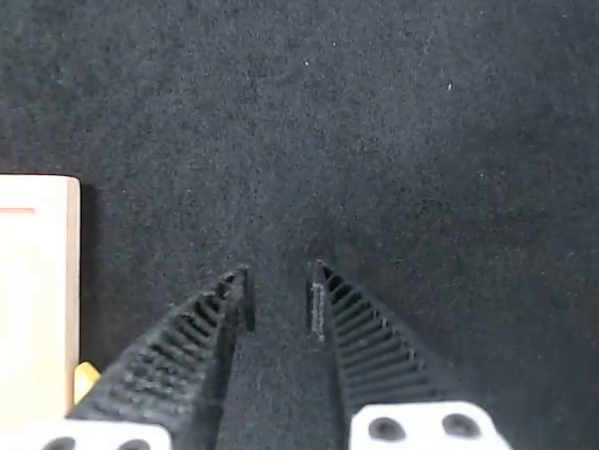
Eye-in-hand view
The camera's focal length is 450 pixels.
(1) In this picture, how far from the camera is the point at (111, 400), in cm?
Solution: 8.2 cm
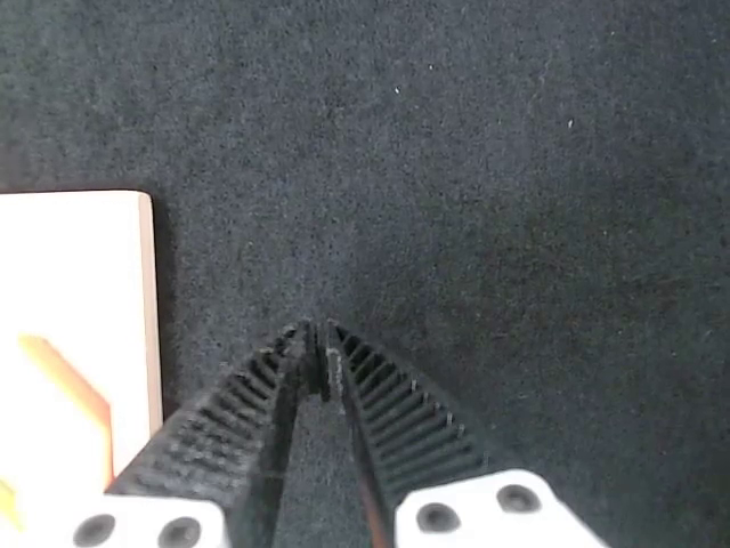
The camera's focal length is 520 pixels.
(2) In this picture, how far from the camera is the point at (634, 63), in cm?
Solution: 14.2 cm
